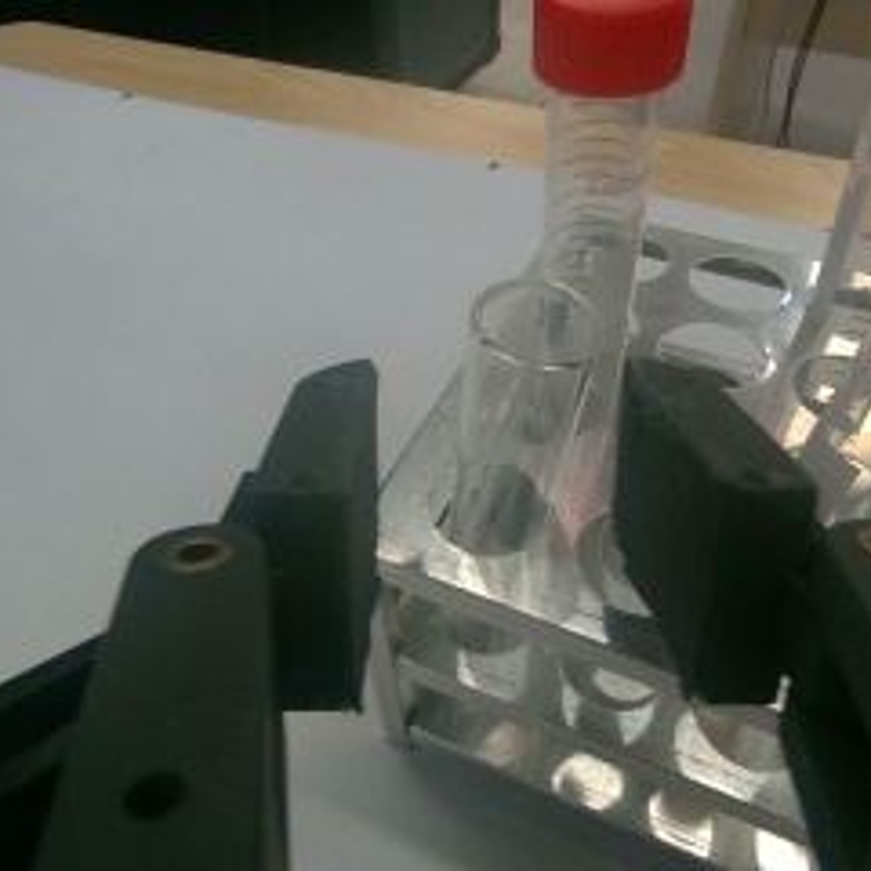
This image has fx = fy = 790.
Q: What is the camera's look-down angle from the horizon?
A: 47 deg
